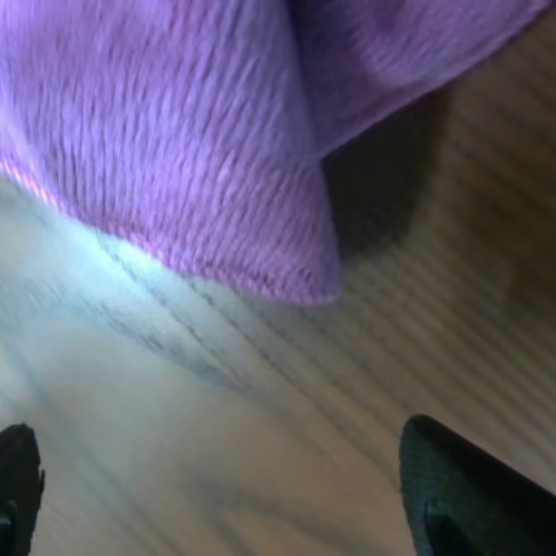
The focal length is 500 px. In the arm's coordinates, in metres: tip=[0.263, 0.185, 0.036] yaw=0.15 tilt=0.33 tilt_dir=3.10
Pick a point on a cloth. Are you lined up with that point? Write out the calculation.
Cloth: at (159, 108)
Where the gripper would land: (267, 340)
Gap right in the picture ≈ -0.010 m
Gap up in the picture ≈ 0.063 m
Picture right, in the arm's axes = (cos(yaw), sin(yaw)) = (cos(0.15), sin(0.15)) = (0.989, 0.149)
Picture up, in the arm's axes = (-sin(yaw), cos(yaw)) = (-0.149, 0.989)
Move = gap right × picture right + gap up × picture up = -0.010 × (0.989, 0.149) + 0.063 × (-0.149, 0.989) = (-0.019, 0.061) m
Target = tip + move = (0.263, 0.185) + (-0.019, 0.061) = (0.244, 0.246) m
Length of the move = √((-0.019)² + 0.061²) = 0.064 m
Lined up (within 0.02 m)? 0.064 ≥ 0.02, so no
